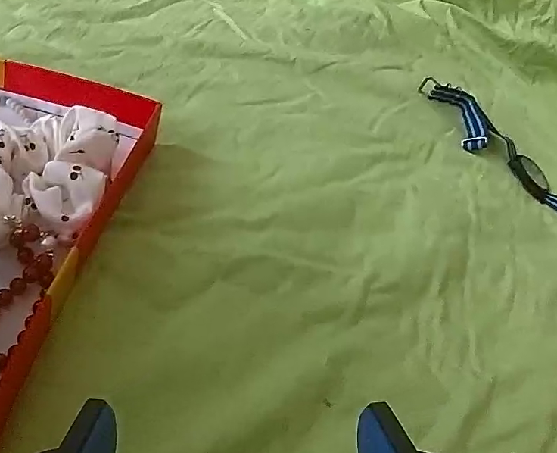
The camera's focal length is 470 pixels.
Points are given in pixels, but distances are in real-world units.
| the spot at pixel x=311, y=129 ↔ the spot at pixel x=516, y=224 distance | 16.7 cm |
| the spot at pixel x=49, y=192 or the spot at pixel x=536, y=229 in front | the spot at pixel x=49, y=192 |
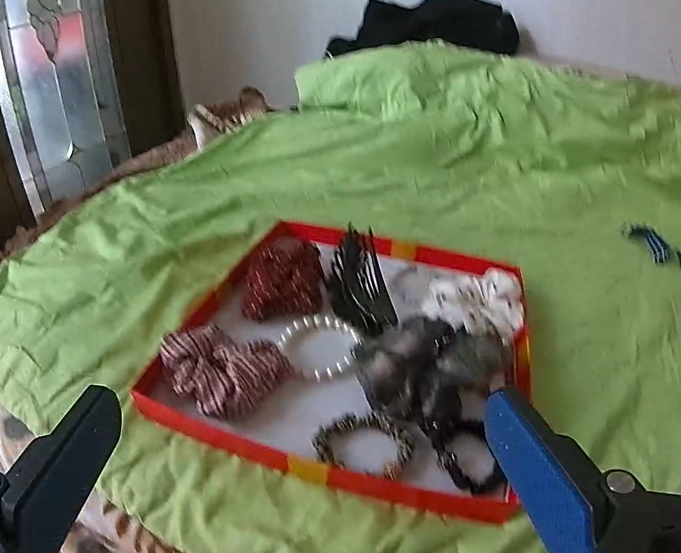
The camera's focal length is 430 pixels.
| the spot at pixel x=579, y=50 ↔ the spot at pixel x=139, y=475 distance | 110.3 cm |
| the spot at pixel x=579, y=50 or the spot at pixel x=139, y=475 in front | the spot at pixel x=139, y=475 |
